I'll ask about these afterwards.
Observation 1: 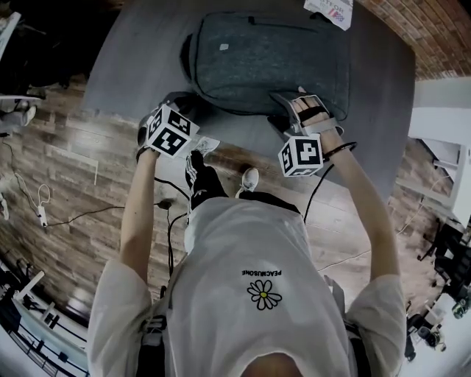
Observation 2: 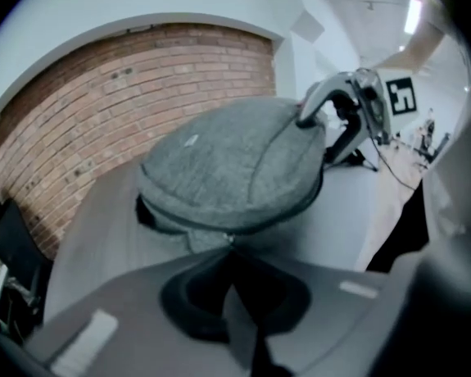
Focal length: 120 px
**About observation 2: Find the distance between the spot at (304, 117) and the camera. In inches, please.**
6.0 in

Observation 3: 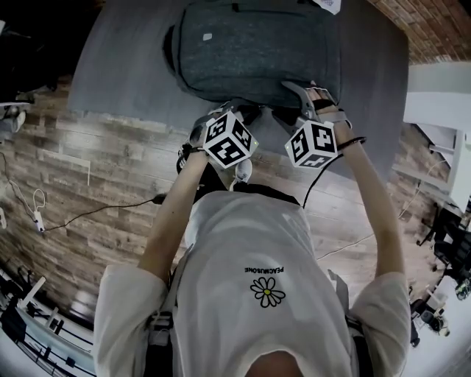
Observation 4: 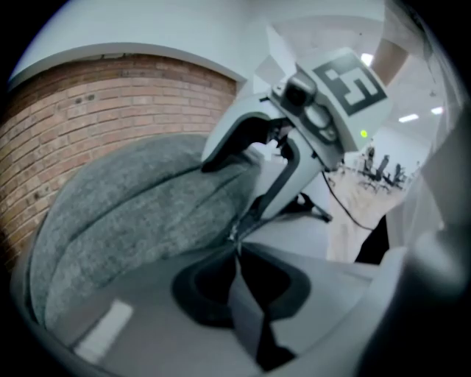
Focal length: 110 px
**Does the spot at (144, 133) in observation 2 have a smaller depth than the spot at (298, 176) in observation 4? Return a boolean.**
false

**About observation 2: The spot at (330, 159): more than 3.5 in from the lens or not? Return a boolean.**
true

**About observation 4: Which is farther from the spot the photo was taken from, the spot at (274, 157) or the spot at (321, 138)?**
the spot at (274, 157)

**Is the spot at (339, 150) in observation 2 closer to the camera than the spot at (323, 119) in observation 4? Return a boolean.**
false

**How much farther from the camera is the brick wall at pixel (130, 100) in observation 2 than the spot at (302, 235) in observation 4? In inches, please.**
9.5 in

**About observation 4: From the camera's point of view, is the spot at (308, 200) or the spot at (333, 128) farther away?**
the spot at (308, 200)

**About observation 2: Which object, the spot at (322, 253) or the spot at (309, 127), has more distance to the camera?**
the spot at (309, 127)

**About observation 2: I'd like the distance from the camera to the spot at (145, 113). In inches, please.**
18.5 in

